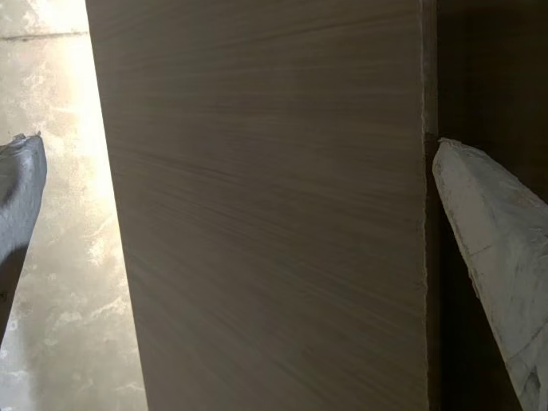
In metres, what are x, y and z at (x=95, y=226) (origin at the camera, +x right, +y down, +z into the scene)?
(-0.185, 0.022, 0.514)

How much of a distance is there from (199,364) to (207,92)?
147 mm

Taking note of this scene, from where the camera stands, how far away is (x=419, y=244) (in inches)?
5.51

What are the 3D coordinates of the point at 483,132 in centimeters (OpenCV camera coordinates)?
(5.3, -1.9, 14.0)

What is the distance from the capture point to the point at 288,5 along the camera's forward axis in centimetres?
15.7

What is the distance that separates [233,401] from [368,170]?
0.497 ft

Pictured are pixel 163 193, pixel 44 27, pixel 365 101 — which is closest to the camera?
pixel 365 101

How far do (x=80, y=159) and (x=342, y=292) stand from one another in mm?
398

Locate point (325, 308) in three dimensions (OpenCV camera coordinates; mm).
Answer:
(16, 34, 175)

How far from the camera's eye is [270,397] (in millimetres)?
219

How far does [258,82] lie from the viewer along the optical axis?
176 millimetres

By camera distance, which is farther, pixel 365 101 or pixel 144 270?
pixel 144 270

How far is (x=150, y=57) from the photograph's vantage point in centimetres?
23.8

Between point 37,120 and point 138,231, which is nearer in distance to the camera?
point 138,231

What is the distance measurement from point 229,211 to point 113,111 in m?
0.13

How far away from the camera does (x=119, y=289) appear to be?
54.2cm

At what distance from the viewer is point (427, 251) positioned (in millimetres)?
139

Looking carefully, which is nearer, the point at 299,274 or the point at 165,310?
the point at 299,274

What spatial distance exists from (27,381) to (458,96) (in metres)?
0.51

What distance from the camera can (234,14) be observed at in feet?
0.58

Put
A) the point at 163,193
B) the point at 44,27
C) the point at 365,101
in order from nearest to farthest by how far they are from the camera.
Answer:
the point at 365,101, the point at 163,193, the point at 44,27

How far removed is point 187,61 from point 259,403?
150mm

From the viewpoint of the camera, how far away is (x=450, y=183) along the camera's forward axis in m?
0.13
